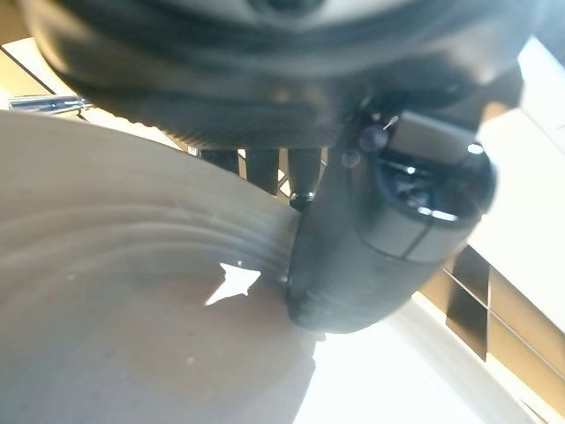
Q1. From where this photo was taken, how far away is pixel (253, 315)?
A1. Around 108 mm.

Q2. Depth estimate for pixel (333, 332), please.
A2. Around 92 mm.

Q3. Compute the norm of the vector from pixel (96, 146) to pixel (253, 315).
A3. Around 81 mm.

